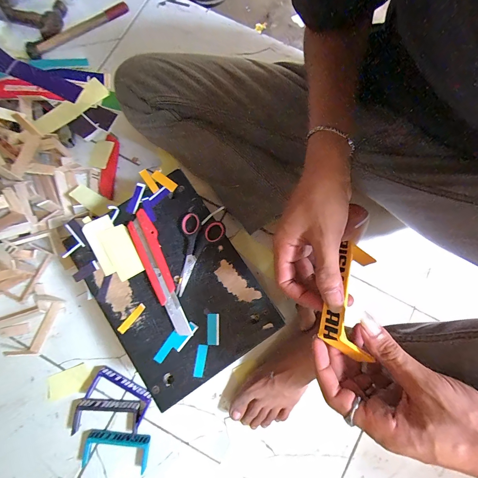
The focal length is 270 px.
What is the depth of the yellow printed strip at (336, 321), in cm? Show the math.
Opposite edges: (348, 241), (345, 355)
True size across the line of sight ≈ 11.3 cm
Size in pixels = √((348 − 345)² + (355 − 241)²) = 114 px
Depth = focal length × true size ÷ size in pixels = 270 × 11.3 ÷ 114 = 26.8 cm
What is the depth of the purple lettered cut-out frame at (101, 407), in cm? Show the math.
Opposite edges: (72, 418), (140, 404)
True size across the line of sight ≈ 12.0 cm
Size in pixels = √((140 − 72)² + (418 − 404)²) = 69 px
Depth = focal length × true size ÷ size in pixels = 270 × 12.0 ÷ 69 = 47.0 cm
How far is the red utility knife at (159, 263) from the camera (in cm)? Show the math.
Opposite edges: (136, 213), (186, 336)
True size across the line of sight ≈ 18.6 cm
Size in pixels = √((186 − 136)² + (336 − 213)²) = 133 px
Depth = focal length × true size ÷ size in pixels = 270 × 18.6 ÷ 133 = 37.8 cm
